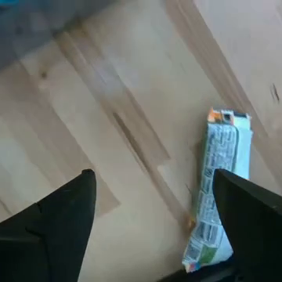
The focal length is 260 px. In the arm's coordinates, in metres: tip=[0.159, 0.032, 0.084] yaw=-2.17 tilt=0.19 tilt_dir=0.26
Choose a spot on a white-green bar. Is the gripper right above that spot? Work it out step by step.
White-green bar: pixel (221, 153)
Where the gripper would land: (167, 135)
Offset right in the image ≈ 0.038 m
Offset up in the image ≈ -0.007 m
Image right, in the arm's axes = (cos(yaw), sin(yaw)) = (cos(-2.17), sin(-2.17)) = (-0.564, -0.826)
Image up, in the arm's axes = (-sin(yaw), cos(yaw)) = (0.826, -0.564)
Move = offset right × image right + offset up × image up = 0.038 × (-0.564, -0.826) + (-0.007) × (0.826, -0.564) = (-0.027, -0.027) m
New position = tip + move = (0.159, 0.032) + (-0.027, -0.027) = (0.132, 0.005) m
Distance to move = √((-0.027)² + (-0.027)²) = 0.038 m
Lined up (within 0.02 m)? 0.038 ≥ 0.02, so no
